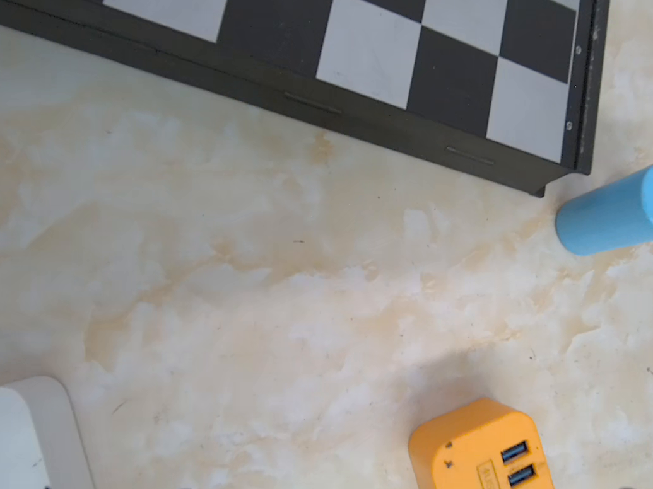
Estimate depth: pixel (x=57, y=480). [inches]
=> approx. 6.1 inches
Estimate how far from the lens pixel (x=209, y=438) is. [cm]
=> approx. 17.7 centimeters
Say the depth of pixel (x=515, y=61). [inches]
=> approx. 6.9 inches
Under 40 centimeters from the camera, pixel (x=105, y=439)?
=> yes
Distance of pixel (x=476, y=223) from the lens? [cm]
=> approx. 20.3 centimeters
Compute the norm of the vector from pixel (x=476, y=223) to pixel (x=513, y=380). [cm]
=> approx. 7.5 centimeters
